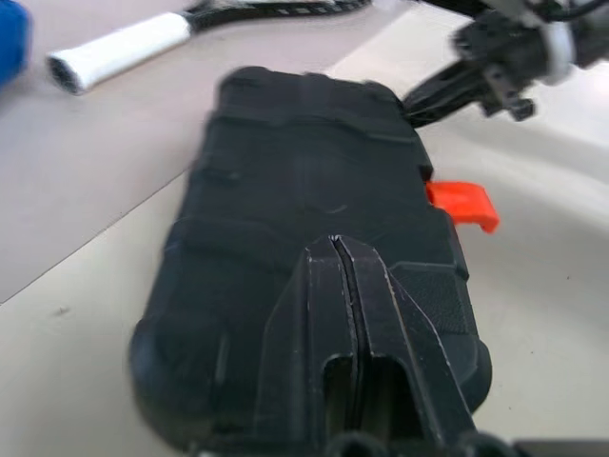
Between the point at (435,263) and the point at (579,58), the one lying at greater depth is the point at (579,58).
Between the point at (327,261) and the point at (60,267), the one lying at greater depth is the point at (60,267).
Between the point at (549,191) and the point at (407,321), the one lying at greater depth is the point at (549,191).
